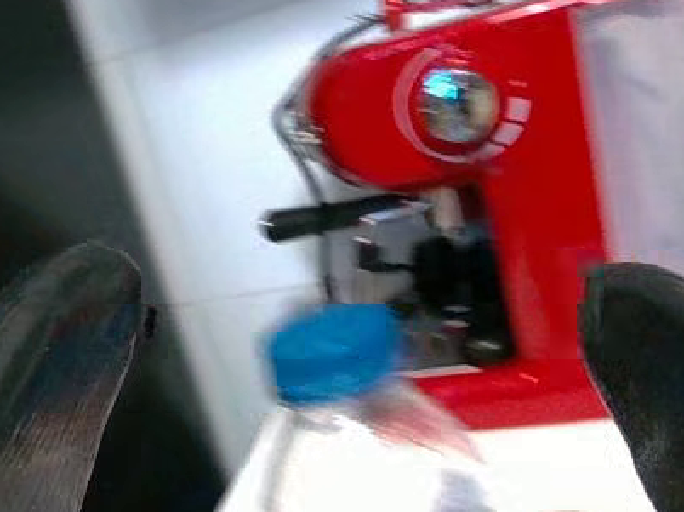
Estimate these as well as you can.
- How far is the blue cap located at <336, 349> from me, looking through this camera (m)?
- 0.138m
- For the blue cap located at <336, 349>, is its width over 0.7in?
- yes
